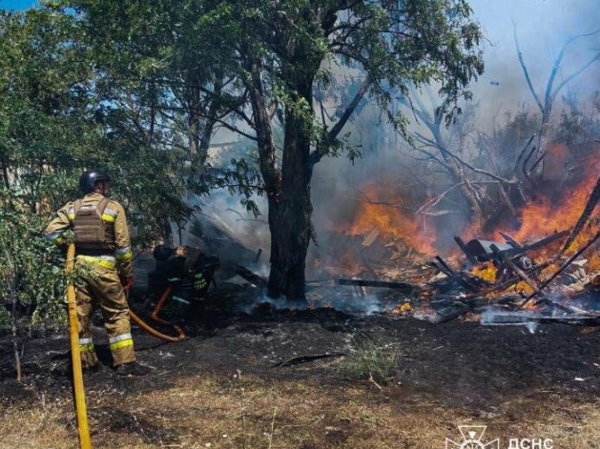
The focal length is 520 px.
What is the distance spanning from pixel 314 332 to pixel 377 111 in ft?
55.2

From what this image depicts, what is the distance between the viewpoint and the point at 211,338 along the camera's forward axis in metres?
7.07

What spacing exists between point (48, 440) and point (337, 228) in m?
15.1

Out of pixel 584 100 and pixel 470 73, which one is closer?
pixel 470 73

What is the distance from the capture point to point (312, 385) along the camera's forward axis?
16.9 ft

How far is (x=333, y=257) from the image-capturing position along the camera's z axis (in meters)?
16.3

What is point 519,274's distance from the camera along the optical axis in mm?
9513

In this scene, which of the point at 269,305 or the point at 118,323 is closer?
the point at 118,323

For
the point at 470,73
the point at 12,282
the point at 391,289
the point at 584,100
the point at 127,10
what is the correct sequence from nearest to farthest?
the point at 12,282
the point at 127,10
the point at 470,73
the point at 391,289
the point at 584,100

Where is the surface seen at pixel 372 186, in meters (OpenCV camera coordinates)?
(2.77, -1.46, 20.07)

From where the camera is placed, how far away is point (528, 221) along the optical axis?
14.8 m

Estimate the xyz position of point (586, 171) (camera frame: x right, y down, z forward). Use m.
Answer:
(8.07, -1.51, 14.97)

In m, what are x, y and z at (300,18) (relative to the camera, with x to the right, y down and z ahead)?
(0.00, -3.04, 7.66)

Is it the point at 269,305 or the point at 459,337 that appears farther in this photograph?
the point at 269,305

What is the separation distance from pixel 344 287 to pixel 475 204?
6.58 metres

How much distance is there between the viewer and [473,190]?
1647 cm

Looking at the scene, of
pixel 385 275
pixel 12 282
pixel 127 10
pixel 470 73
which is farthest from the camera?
pixel 385 275

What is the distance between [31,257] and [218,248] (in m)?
9.83

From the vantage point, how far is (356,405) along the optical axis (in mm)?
4609

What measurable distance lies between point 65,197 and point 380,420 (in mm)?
4779

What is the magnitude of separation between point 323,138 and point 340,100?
45.8 ft

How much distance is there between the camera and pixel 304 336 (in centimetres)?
710

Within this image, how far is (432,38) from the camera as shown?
8309 mm
